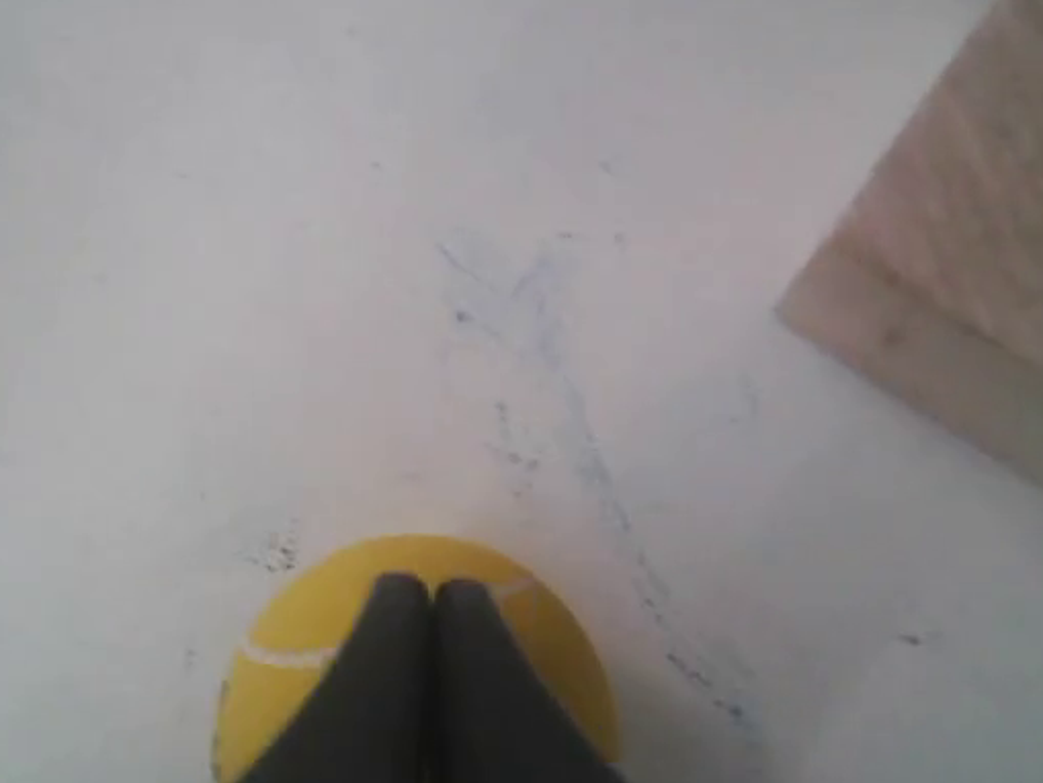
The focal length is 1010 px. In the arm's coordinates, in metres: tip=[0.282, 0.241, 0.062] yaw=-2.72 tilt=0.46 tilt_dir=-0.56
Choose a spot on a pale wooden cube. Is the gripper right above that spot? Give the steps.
Pale wooden cube: at (978, 302)
Where the gripper would land: (500, 592)
Error right in the picture ~ 0.061 m
Error up in the picture ~ 0.043 m
Picture right, in the arm's axes = (cos(yaw), sin(yaw)) = (cos(-2.72), sin(-2.72)) = (-0.912, -0.409)
Picture up, in the arm's axes = (-sin(yaw), cos(yaw)) = (0.409, -0.912)
Move = error right * picture right + error up * picture up = 0.061 * (-0.912, -0.409) + 0.043 * (0.409, -0.912) = (-0.038, -0.064) m
Target = tip + move = (0.282, 0.241) + (-0.038, -0.064) = (0.244, 0.177) m
Length of the move = sqrt((-0.038)**2 + (-0.064)**2) = 0.074 m
Lined up (within 0.02 m)? 0.074 >= 0.02, so no
